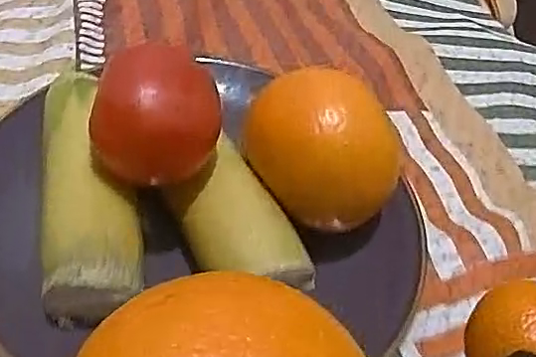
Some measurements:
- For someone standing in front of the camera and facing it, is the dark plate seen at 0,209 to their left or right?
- right
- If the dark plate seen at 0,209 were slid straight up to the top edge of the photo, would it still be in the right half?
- no
